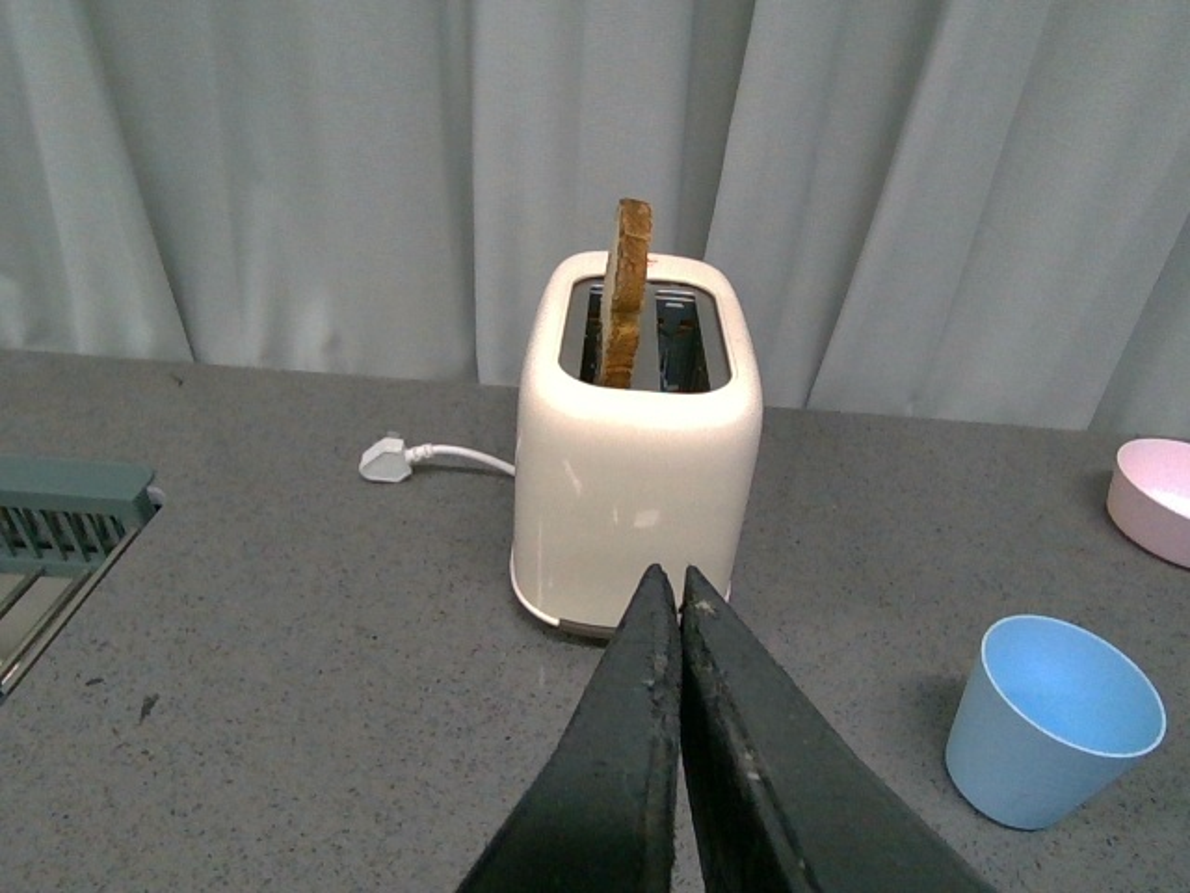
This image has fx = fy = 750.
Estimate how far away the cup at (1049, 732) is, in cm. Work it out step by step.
Actual size ≈ 10.2 cm
Edges: (1004, 824), (1098, 636)
Apparent size = √((1098 − 1004)² + (824 − 636)²) = 210 px
Depth = focal length × actual size ÷ apparent size = 750 × 10.2 ÷ 210 = 36.4 cm
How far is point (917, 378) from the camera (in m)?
0.657
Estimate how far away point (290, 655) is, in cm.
42.7
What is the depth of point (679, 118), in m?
0.561
